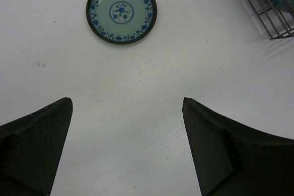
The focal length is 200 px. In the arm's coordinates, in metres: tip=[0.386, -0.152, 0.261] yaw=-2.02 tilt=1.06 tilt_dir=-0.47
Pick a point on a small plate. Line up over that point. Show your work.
Small plate: pixel (121, 11)
Where the gripper would land: (127, 109)
Error right in the picture ≈ -0.015 m
Error up in the picture ≈ 0.210 m
Picture right, in the arm's axes = (cos(yaw), sin(yaw)) = (cos(-2.02), sin(-2.02)) = (-0.434, -0.901)
Picture up, in the arm's axes = (-sin(yaw), cos(yaw)) = (0.901, -0.434)
Move = error right · picture right + error up · picture up = -0.015 · (-0.434, -0.901) + 0.210 · (0.901, -0.434) = (0.196, -0.078) m
New position = tip + move = (0.386, -0.152) + (0.196, -0.078) = (0.582, -0.230) m
Length of the move = √(0.196² + (-0.078)²) = 0.211 m
Already lined up (within 0.02 m)? 0.211 ≥ 0.02, so no
